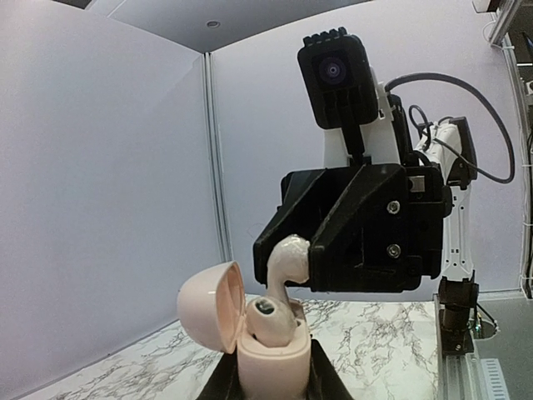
- Planning a pinch grasp on the pale earbud located at (271, 321): how wide is it? Use centimetres. Digits only.
= 1.4
